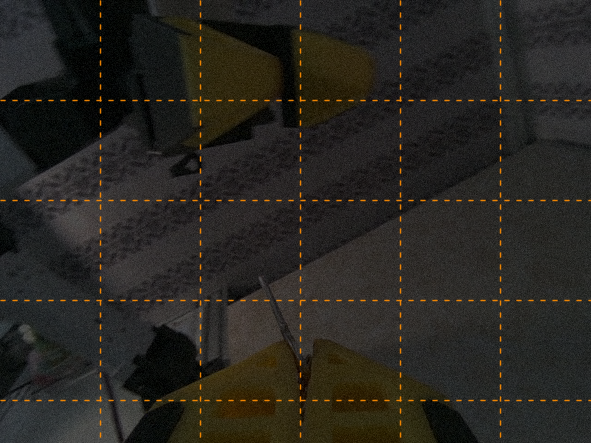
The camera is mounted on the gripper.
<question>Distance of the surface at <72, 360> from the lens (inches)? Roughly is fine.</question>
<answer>Its depth is about 30 in.</answer>
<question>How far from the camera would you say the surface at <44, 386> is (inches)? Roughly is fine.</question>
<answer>Looks like 31 in.</answer>
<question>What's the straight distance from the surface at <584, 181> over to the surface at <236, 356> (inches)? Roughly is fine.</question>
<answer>The distance is about 25 in.</answer>
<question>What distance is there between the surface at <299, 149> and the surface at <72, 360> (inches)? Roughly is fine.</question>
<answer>Roughly 25 in in a straight line.</answer>
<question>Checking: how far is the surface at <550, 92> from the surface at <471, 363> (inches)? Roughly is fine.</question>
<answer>22 in or so.</answer>
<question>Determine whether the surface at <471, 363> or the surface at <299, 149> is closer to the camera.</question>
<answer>I'd say the surface at <471, 363>.</answer>
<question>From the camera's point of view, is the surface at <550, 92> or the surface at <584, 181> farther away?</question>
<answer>The surface at <550, 92> is farther.</answer>
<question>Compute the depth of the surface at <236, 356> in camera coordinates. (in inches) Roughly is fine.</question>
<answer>About 24 in.</answer>
